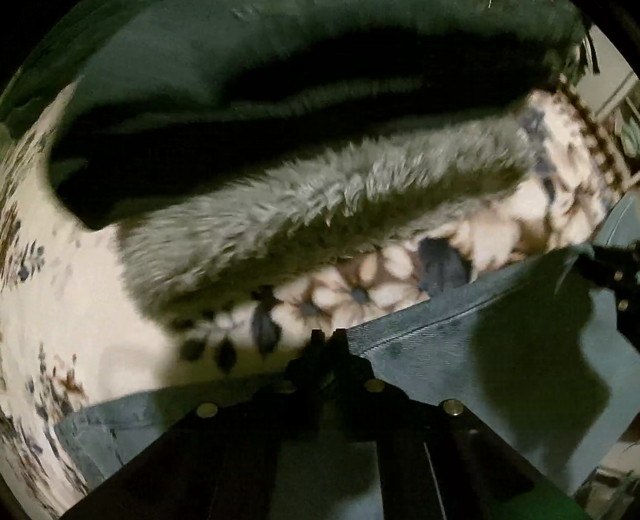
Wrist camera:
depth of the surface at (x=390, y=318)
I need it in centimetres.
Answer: I'd estimate 19.9 cm.
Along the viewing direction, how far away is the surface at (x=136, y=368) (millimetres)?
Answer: It's roughly 189 mm from the lens.
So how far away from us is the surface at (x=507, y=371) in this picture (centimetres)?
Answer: 18.4 cm or so.
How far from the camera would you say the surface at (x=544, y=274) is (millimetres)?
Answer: Maybe 203 mm.
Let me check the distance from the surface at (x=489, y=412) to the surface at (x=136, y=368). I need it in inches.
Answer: ~14.2 in
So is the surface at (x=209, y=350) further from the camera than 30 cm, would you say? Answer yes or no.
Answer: No
